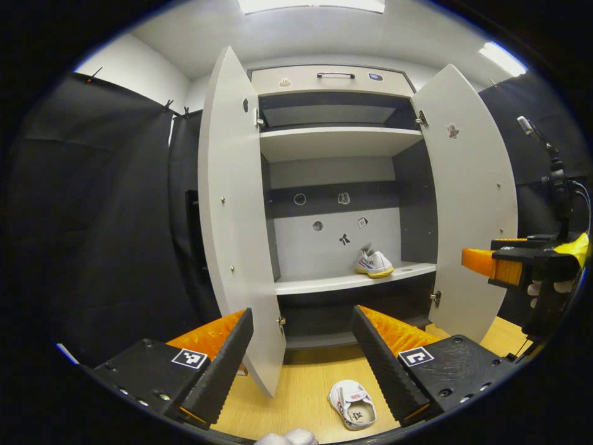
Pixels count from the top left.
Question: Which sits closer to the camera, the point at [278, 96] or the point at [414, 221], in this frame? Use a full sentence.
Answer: Weighing the point at [278, 96] against the point at [414, 221] for camera distance, the nearer is the point at [278, 96].

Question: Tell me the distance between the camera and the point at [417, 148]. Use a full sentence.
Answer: The point at [417, 148] appears at a camera distance of 52 cm.

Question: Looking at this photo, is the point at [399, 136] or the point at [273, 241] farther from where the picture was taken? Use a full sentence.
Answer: Of the point at [399, 136] and the point at [273, 241], the one sitting further away is the point at [273, 241].

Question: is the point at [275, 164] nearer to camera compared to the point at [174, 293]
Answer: yes

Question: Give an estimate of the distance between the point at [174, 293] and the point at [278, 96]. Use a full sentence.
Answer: The Euclidean distance from the point at [174, 293] to the point at [278, 96] measures 115 cm.

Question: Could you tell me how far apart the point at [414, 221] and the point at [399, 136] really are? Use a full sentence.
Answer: The direct distance between the point at [414, 221] and the point at [399, 136] works out to 34 cm.

